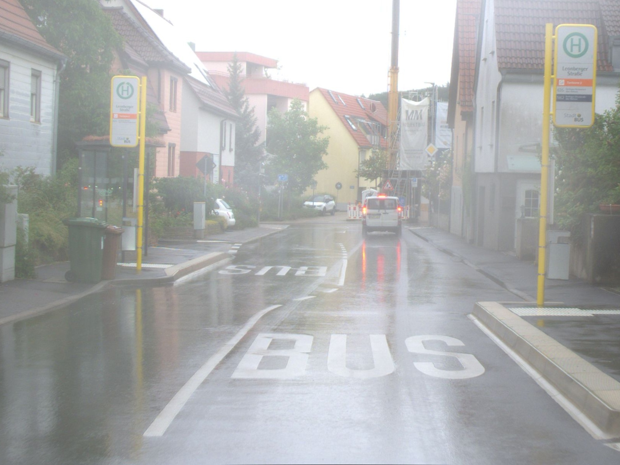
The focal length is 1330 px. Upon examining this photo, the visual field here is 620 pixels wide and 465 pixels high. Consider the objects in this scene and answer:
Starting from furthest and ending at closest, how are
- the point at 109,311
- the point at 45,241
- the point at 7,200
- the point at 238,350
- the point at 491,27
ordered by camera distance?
the point at 491,27 → the point at 45,241 → the point at 109,311 → the point at 7,200 → the point at 238,350

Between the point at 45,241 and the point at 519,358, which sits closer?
the point at 519,358

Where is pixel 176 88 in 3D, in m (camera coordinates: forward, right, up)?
(54.39, -5.44, 5.87)

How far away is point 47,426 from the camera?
8859mm

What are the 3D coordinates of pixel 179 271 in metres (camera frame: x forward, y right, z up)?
(25.16, -2.47, -0.74)

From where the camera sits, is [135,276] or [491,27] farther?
[491,27]

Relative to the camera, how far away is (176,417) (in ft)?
31.0

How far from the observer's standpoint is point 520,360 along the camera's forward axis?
834 centimetres

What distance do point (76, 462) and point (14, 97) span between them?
77.2 ft

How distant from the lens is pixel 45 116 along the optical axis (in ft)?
108

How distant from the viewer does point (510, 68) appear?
133 feet

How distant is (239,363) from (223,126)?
187 ft

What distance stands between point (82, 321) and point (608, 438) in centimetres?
1545

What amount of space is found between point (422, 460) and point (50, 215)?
18285 mm

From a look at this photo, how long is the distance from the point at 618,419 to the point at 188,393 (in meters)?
3.76

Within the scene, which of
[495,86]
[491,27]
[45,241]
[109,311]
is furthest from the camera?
[491,27]

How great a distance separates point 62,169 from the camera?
34.4 metres

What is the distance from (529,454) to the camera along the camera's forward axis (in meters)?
8.24

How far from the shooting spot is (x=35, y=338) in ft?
75.4

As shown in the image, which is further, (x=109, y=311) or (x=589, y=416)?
(x=109, y=311)

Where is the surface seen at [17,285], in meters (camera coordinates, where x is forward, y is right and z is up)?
(20.60, -4.52, -0.82)

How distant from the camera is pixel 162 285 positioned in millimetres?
23727

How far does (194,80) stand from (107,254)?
3670cm
